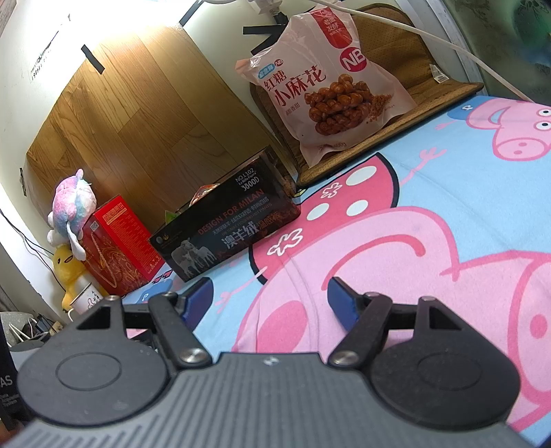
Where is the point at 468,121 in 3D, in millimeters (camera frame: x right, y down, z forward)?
(230, -114, 212)

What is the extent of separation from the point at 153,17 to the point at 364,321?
62.5 cm

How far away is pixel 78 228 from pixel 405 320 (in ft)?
2.13

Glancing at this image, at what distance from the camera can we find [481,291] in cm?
9.2

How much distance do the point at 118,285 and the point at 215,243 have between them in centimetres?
40.2

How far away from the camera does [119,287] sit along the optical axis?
55.3 centimetres

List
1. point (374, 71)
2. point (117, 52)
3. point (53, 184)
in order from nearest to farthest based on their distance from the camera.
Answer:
point (374, 71) → point (117, 52) → point (53, 184)

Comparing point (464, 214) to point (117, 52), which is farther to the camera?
point (117, 52)

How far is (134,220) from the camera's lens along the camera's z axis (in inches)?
21.54

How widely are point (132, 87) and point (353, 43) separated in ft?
1.49

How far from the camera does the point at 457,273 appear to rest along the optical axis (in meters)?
0.11

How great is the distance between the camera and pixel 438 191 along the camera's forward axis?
0.17m

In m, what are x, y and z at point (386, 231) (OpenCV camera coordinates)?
(0.089, 0.008, 0.180)

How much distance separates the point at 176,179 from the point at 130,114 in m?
0.19

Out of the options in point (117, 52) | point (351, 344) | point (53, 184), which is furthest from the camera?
point (53, 184)

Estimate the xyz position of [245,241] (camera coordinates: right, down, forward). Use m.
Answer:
(-0.030, 0.026, 0.322)

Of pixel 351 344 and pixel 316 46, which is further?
pixel 316 46

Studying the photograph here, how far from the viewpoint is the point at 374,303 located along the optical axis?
0.09 meters

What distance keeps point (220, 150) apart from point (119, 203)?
270 mm

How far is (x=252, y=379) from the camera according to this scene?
48 mm

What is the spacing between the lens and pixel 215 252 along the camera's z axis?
0.33 metres

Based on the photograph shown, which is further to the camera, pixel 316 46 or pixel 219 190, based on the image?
pixel 316 46

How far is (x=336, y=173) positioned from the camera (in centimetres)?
34.3
